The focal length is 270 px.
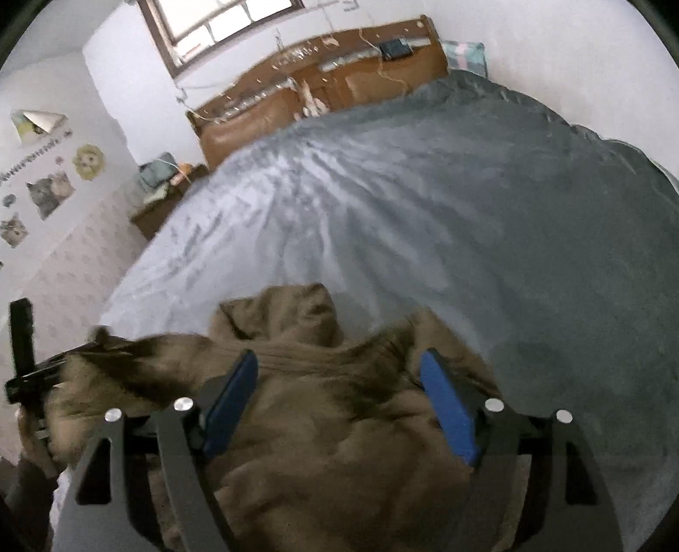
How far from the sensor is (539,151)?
1.495ft

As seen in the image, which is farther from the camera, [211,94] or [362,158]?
[211,94]

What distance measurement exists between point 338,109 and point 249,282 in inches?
53.65

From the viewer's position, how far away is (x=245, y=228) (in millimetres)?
689

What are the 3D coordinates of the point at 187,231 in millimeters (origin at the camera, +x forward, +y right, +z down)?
(885, -574, -171)

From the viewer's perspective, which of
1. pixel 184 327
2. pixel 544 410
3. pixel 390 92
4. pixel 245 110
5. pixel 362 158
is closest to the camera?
pixel 544 410

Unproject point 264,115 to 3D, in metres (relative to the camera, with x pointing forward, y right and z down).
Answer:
(1.431, -0.475, -1.027)

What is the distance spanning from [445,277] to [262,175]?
925mm

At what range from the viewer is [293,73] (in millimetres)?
1322

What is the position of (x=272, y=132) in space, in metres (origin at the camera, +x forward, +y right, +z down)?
(1.433, -0.410, -0.881)

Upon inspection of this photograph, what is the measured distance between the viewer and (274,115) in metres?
1.421

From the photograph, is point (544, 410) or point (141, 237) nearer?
point (544, 410)

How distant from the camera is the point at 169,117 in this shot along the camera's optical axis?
4.758 feet

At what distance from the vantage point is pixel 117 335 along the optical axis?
1.811 feet

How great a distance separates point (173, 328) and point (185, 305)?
2.53 inches

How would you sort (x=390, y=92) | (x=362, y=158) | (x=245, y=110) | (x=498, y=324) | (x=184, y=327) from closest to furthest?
(x=498, y=324)
(x=184, y=327)
(x=362, y=158)
(x=390, y=92)
(x=245, y=110)

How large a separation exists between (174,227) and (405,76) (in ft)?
4.843

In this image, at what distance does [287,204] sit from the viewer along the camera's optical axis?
0.700 metres

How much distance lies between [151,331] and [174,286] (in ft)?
0.496

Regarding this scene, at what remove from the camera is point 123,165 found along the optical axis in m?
1.513

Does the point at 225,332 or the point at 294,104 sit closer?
the point at 225,332

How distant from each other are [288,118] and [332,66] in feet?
1.463

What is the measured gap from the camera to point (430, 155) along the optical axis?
2.001 ft
